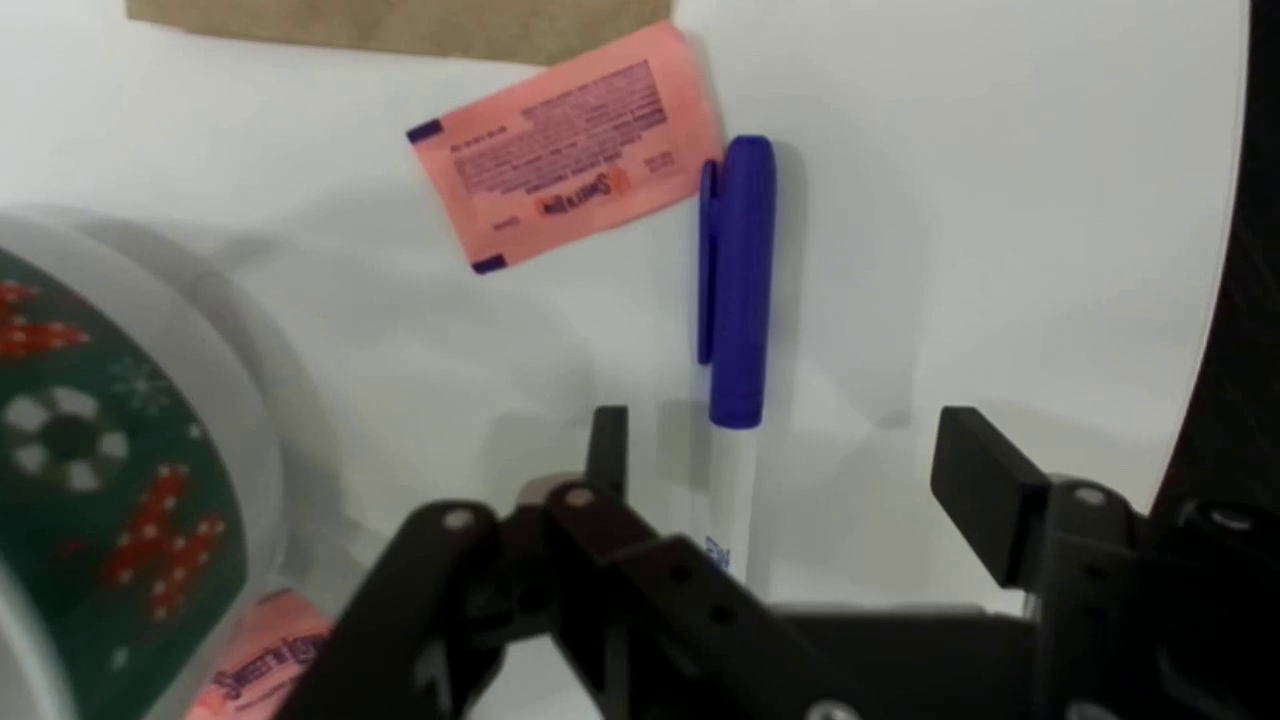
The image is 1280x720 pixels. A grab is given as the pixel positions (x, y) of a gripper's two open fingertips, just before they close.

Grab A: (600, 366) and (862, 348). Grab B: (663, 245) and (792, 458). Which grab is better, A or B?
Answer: A

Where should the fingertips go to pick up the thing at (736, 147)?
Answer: [[649, 364], [809, 364]]

